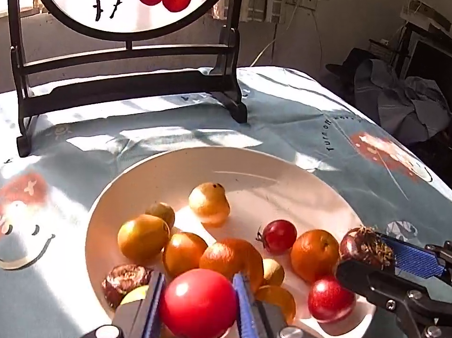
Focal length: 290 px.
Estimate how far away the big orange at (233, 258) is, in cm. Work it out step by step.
Real size: about 4.2 cm
Opposite edges: (208, 246), (263, 273)
Size in pixels = sqrt((263 - 208)^2 + (273 - 246)^2) = 61 px
Distance from the camera = focal length * real size / size in pixels = 290 * 4.2 / 61 = 20.0 cm
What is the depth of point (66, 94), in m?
0.392
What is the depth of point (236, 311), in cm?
10.6
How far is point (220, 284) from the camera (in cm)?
10.7
